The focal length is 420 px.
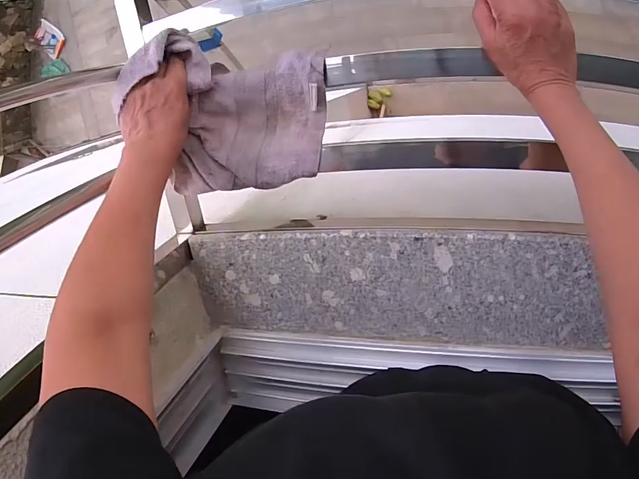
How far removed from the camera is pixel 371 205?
2.152 ft

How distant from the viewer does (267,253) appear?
0.494m

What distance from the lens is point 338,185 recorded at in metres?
0.710

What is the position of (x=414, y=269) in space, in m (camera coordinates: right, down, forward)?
(0.104, 0.030, 0.450)

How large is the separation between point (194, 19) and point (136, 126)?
0.174 metres

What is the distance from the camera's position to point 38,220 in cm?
30.9

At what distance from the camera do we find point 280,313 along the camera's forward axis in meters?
0.520

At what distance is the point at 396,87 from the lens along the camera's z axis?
5.052 metres

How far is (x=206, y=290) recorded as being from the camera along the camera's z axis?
53.9 cm

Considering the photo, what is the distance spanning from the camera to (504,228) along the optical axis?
411 millimetres

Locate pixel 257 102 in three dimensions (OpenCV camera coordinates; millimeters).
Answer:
(-63, -154, 449)

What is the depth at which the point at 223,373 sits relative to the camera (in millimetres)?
555

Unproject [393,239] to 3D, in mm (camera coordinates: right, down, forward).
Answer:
(80, -1, 447)
